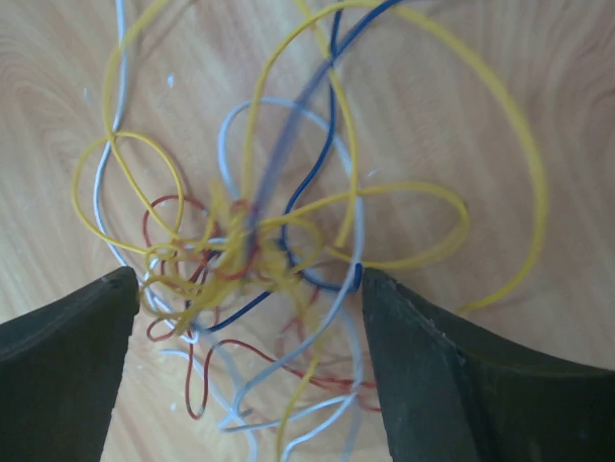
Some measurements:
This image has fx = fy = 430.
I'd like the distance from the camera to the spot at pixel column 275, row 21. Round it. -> 14 cm
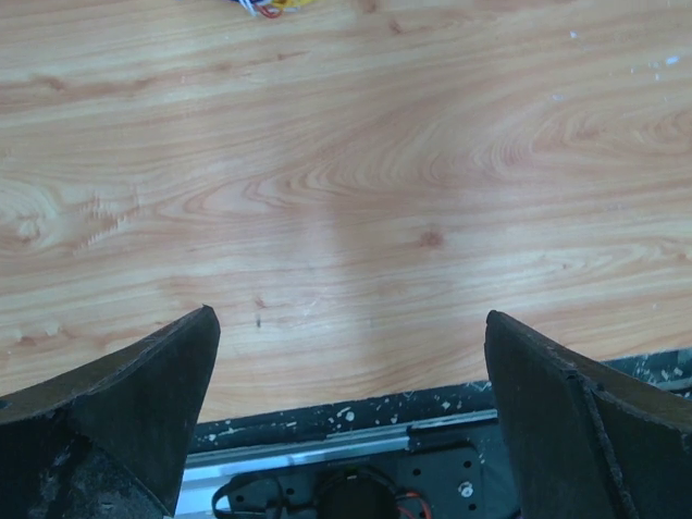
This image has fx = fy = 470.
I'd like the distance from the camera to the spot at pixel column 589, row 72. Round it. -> 31 cm
